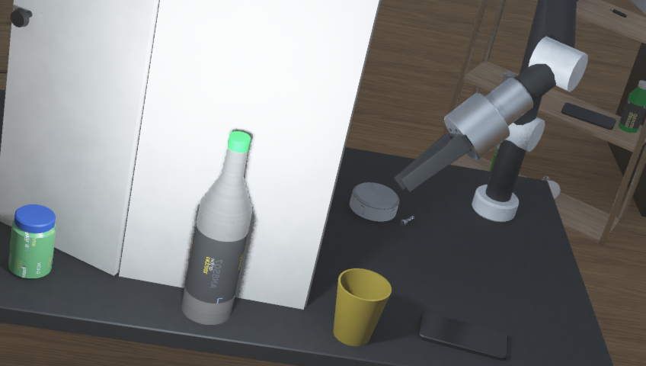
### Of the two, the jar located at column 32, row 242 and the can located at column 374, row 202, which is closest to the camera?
jar

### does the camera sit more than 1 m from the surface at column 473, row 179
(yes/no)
Yes.

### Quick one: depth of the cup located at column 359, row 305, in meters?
1.84

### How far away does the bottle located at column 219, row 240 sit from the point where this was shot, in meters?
1.78

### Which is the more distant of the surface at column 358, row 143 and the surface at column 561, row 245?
surface at column 358, row 143

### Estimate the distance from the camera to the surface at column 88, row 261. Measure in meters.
1.92

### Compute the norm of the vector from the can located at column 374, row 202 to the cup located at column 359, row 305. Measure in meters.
0.39

